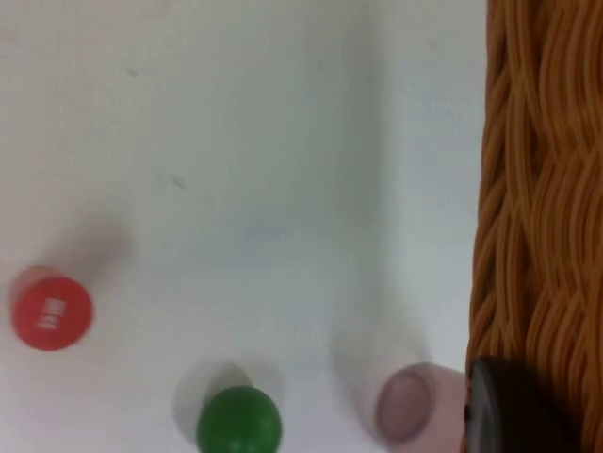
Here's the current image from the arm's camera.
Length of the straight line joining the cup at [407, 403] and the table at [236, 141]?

19.3 cm

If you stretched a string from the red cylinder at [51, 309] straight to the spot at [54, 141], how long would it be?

9.4 cm

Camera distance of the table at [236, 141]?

32.0 cm

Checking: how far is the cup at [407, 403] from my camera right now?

36.5 cm

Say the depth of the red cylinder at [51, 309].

22.1 cm

